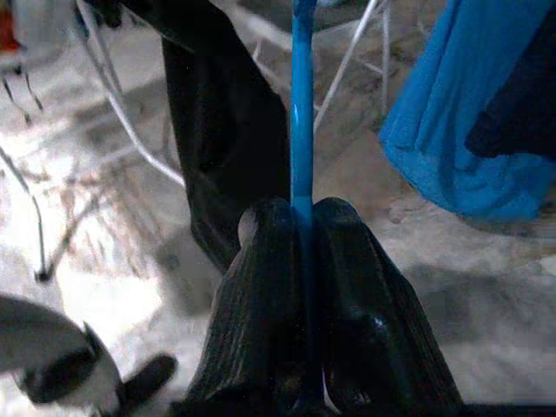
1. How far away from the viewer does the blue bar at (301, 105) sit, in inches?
It's 3.6 inches away.
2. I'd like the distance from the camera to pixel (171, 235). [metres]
Somewhere near 0.992 metres.
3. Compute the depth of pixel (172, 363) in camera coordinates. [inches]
I'd estimate 30.2 inches.
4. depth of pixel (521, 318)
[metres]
It's 0.815 metres away.
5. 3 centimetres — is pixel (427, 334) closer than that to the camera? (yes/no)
No.
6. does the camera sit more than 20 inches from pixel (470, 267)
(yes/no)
Yes.
